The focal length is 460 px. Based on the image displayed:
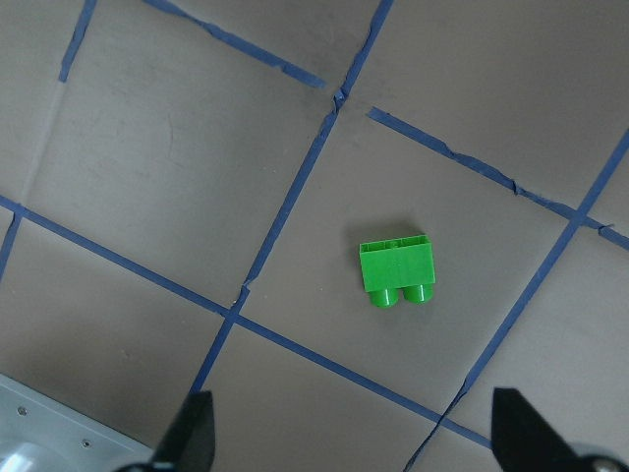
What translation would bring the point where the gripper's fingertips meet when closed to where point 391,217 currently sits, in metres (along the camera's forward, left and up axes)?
(0.263, -0.058, 0.075)

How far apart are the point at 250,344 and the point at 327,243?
0.134m

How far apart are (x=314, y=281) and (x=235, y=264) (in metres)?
0.080

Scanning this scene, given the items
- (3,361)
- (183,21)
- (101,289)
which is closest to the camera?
(183,21)

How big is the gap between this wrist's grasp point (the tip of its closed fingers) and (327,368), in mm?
312

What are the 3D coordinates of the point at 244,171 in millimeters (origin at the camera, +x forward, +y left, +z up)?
(427, 68, 60)

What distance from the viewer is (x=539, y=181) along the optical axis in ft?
1.324

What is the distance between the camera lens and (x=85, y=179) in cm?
44.4

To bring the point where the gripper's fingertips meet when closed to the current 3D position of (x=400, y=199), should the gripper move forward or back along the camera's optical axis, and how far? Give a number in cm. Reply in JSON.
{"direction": "forward", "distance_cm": 25.9}

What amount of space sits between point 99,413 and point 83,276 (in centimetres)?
15.8

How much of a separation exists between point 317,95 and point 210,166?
0.390 feet

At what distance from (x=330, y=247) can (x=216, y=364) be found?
175 mm

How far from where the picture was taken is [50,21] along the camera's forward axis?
41.4 cm

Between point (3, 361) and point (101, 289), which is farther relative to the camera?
point (3, 361)

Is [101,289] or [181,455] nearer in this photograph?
[181,455]

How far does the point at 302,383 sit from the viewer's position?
1.543 feet

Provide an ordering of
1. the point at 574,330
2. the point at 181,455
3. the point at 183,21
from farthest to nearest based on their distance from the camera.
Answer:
the point at 574,330
the point at 183,21
the point at 181,455

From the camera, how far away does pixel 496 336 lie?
0.439 meters

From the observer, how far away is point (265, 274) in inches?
17.63

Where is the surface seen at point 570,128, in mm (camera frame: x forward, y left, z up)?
(391, -218, 92)

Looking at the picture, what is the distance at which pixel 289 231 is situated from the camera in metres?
0.436

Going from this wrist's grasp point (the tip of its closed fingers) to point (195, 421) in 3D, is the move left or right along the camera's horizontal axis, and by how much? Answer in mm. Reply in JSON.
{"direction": "left", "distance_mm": 45}

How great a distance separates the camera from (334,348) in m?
0.458

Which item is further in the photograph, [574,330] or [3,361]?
[3,361]

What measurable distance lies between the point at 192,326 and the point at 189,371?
0.051 m

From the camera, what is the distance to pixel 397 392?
0.462 m

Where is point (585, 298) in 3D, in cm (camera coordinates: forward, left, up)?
(42.3, -24.9, -5.8)
